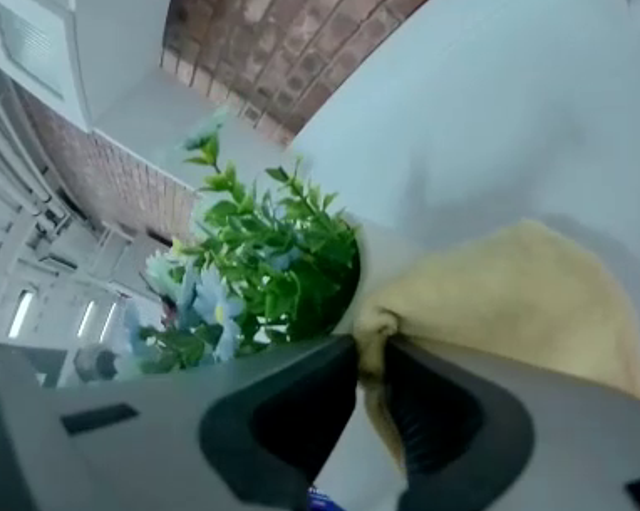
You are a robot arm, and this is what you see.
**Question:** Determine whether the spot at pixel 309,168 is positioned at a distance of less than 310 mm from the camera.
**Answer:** no

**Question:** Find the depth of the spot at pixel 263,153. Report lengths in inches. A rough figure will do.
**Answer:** roughly 26 in

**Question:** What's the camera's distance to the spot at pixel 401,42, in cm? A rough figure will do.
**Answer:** roughly 33 cm

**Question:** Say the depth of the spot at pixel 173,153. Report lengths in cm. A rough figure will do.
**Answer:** roughly 53 cm

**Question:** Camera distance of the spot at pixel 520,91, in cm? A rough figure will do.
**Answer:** roughly 18 cm

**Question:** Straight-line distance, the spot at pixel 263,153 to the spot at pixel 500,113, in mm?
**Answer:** roughly 592 mm

